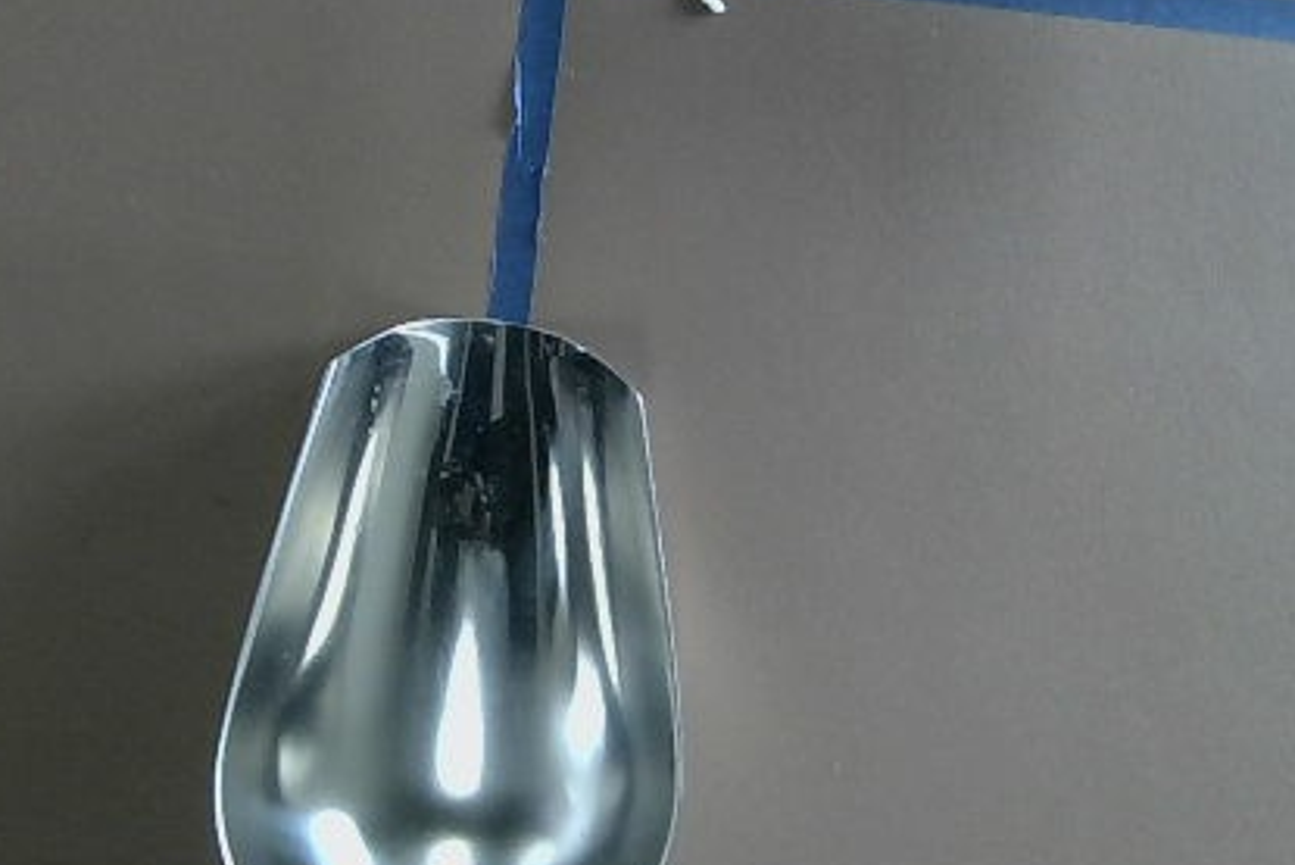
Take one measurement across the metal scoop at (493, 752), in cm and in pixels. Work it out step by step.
True span ≈ 9.8 cm
Edges: (234, 682), (674, 801)
Span in the image = √((674 − 234)² + (801 − 682)²) = 456 px
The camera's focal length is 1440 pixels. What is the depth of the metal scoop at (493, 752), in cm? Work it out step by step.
Distance = focal length × true span / span in the image = 1440 × 9.8 / 456 = 30.9 cm
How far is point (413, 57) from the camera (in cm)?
33.4
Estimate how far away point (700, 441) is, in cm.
34.1
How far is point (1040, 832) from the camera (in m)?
0.347
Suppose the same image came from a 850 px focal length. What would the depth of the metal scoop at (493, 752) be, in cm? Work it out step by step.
Distance = focal length × true span / span in the image = 850 × 9.8 / 456 = 18.3 cm
